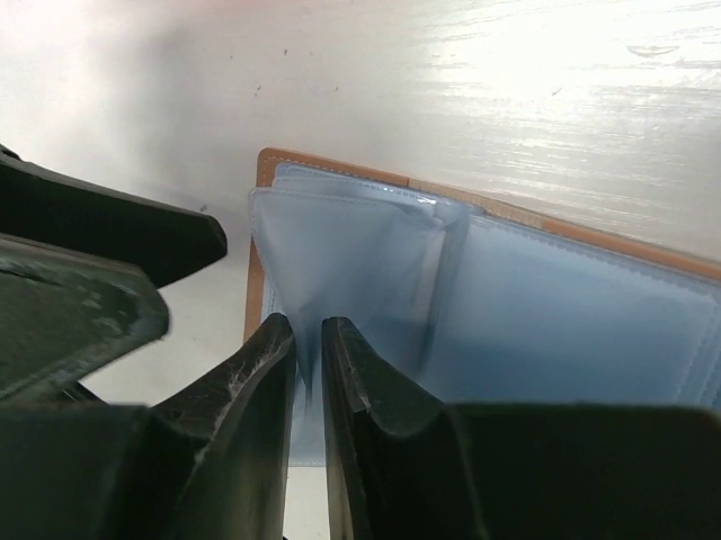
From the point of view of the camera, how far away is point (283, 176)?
0.176 meters

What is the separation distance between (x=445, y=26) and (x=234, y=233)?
112 millimetres

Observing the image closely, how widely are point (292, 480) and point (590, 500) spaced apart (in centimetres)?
20.0

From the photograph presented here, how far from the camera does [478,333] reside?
140 mm

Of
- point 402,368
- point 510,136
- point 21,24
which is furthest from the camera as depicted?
point 21,24

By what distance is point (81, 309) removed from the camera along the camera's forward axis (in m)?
0.086

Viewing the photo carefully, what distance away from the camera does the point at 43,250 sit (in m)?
0.085

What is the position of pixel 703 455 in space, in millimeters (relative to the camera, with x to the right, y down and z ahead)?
(22, 12, 34)

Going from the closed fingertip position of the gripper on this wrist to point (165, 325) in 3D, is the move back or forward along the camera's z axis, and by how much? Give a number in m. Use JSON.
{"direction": "back", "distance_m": 0.057}

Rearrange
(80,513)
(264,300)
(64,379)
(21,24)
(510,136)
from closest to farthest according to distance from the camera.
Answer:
1. (80,513)
2. (64,379)
3. (510,136)
4. (264,300)
5. (21,24)

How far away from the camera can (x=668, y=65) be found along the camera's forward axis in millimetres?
108

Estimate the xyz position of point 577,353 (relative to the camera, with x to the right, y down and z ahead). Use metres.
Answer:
(0.053, 0.021, 0.125)

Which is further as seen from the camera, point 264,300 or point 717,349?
point 264,300

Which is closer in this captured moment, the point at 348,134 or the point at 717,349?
the point at 717,349

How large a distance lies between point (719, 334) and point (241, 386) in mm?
99

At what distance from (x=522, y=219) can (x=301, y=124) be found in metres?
0.082

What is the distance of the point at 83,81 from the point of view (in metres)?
0.245

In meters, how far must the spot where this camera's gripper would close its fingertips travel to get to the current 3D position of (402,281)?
0.032

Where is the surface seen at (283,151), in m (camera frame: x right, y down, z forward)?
(-0.028, -0.043, 0.174)

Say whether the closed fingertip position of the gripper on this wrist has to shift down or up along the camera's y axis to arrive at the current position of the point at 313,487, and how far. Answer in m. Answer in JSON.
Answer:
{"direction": "down", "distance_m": 0.074}

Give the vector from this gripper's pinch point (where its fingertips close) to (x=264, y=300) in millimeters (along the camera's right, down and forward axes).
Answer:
(-23, -5, 48)

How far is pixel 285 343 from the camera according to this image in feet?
0.389

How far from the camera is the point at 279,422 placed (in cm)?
11.2

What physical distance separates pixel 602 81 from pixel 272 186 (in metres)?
0.110

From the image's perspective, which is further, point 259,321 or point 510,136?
point 259,321

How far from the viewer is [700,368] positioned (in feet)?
0.364

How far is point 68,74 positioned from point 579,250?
0.273 meters
